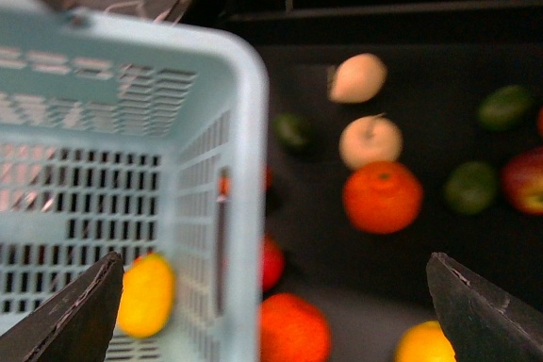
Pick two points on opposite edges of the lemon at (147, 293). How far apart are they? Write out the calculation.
Physical size ≈ 8.9 cm
Opposite edges: (141, 338), (154, 252)
Apparent size = √((154 − 141)² + (338 − 252)²) = 87 px
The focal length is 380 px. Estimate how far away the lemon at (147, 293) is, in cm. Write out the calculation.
Depth = focal length × physical size / apparent size = 380 × 8.9 / 87 = 38.9 cm
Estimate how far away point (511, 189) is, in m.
0.458
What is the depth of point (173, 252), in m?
0.416
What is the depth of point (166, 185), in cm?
43.0
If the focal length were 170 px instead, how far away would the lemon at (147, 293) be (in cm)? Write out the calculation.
Depth = focal length × physical size / apparent size = 170 × 8.9 / 87 = 17.4 cm
